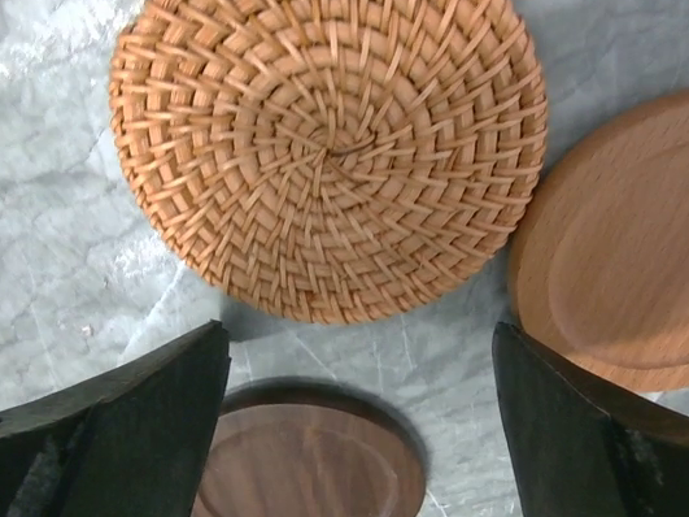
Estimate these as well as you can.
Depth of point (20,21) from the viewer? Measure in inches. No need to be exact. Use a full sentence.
Point (20,21) appears at a camera distance of 5 in.

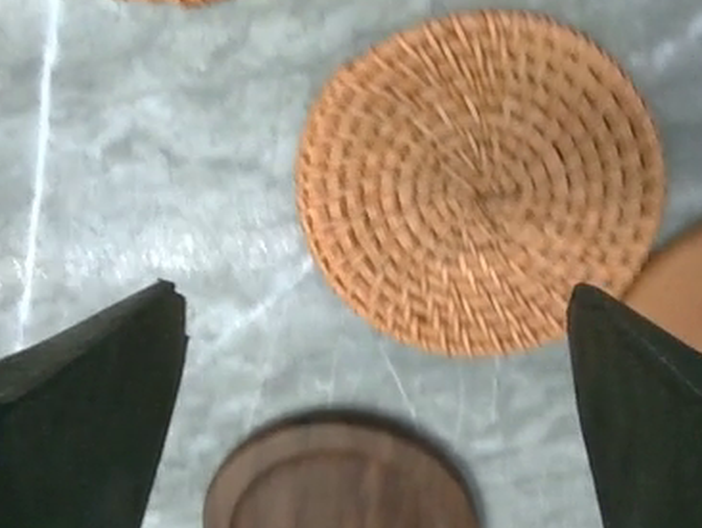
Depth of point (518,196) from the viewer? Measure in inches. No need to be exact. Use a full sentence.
Point (518,196) appears at a camera distance of 8 in.

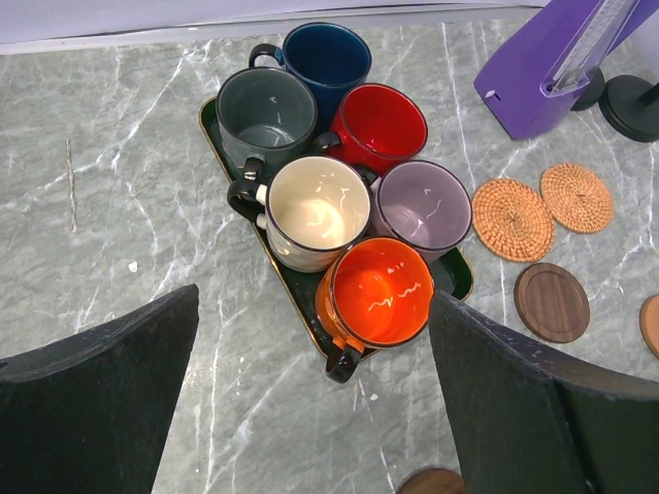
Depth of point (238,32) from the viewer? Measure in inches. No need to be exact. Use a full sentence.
Point (238,32) appears at a camera distance of 20 in.

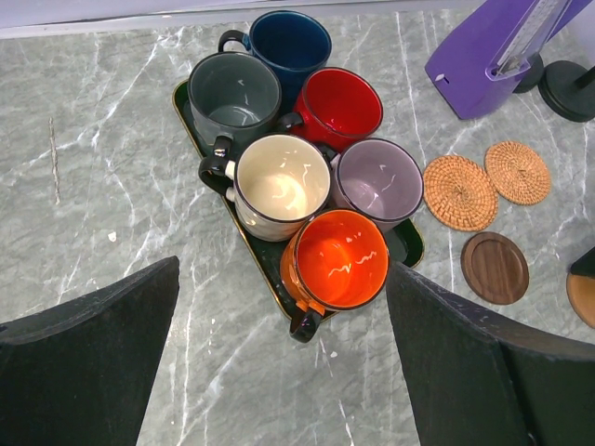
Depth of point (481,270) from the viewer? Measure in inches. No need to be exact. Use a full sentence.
Point (481,270) appears at a camera distance of 17 in.

